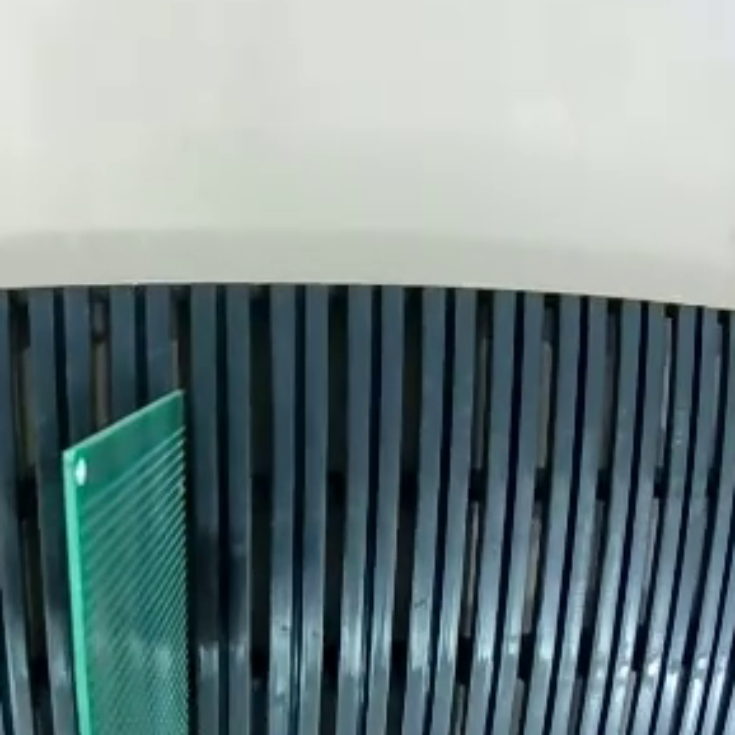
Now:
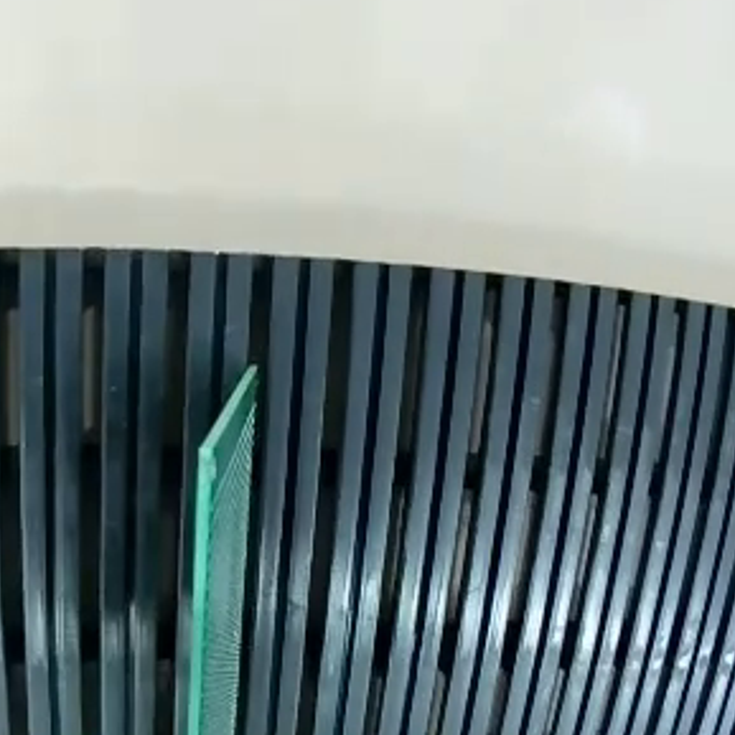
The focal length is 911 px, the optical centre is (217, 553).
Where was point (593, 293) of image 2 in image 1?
[519, 298]
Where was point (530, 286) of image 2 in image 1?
[451, 296]
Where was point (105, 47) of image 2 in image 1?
[28, 98]
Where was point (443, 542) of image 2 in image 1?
[384, 558]
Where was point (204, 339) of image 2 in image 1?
[128, 369]
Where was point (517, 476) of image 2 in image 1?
[454, 487]
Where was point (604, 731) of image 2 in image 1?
out of view
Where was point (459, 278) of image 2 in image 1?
[376, 293]
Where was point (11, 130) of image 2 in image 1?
out of view
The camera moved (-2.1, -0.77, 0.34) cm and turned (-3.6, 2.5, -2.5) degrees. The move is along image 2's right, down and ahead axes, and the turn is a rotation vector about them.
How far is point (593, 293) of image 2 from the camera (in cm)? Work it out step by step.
In image 1: (519, 298)
Lens distortion: too large to triangulate
Estimated depth ≈ 17.8 cm
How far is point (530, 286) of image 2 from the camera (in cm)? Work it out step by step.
In image 1: (451, 296)
Lens distortion: too large to triangulate
Estimated depth ≈ 17.6 cm
